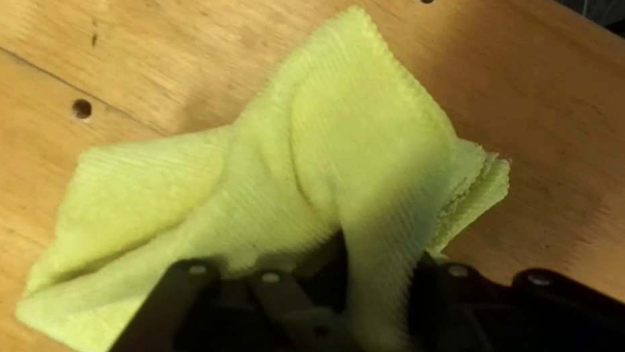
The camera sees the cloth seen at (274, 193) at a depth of 0.15 m.
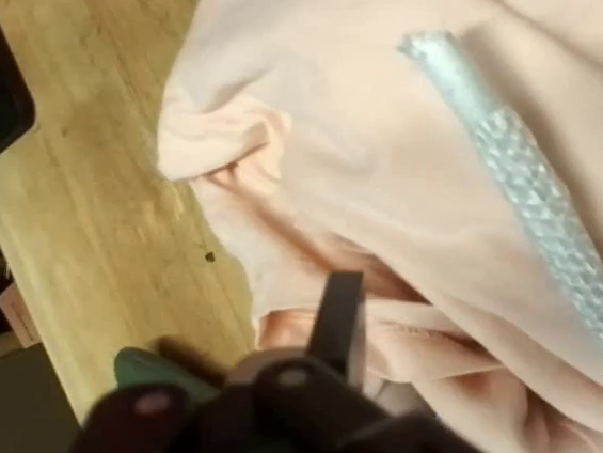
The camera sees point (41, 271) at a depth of 0.44 m.
